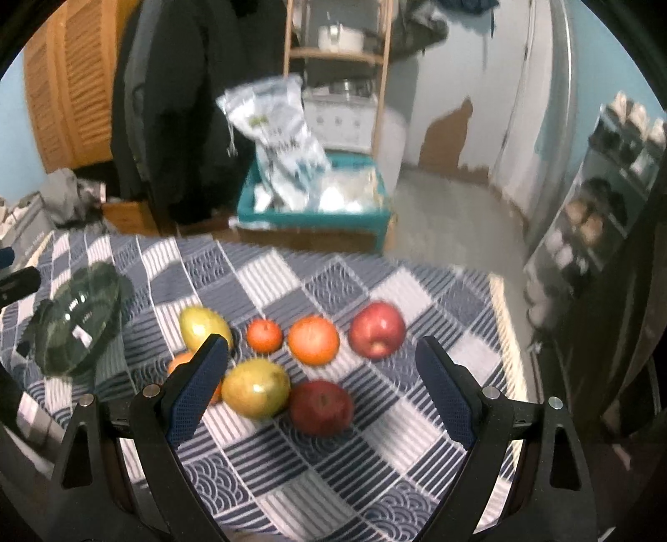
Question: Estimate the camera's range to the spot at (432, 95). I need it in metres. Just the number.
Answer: 1.143

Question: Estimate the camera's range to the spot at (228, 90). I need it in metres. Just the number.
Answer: 0.485

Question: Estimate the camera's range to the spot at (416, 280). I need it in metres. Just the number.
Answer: 0.384

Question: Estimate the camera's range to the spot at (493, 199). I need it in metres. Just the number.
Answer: 1.375

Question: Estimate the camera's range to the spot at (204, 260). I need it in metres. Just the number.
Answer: 0.395

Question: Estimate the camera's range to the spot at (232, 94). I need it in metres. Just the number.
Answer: 0.440

